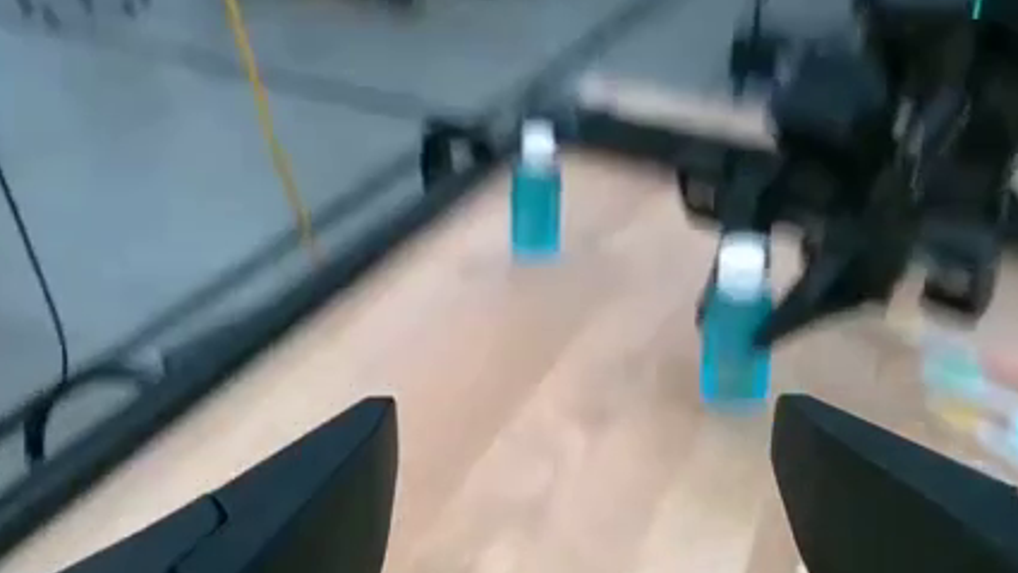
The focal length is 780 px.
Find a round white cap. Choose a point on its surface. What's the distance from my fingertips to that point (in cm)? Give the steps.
Where the fingertips would meet: pixel (581, 421), depth ≈ 11.0 cm
Round white cap: pixel (746, 255), depth ≈ 38.1 cm
Ahead = object depth - fingertip depth = 38.1 - 11.0 = 27.1 cm
Right of the fingertips ≈ 10.6 cm
Down from the fingertips ≈ -3.4 cm
Straight-line distance = √(ahead² + right² + down²) = √(27.1² + 10.6² + (-3.4)²) = 29.3 cm
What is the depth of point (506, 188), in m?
0.667
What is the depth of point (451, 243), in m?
0.590
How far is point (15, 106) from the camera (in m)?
3.154
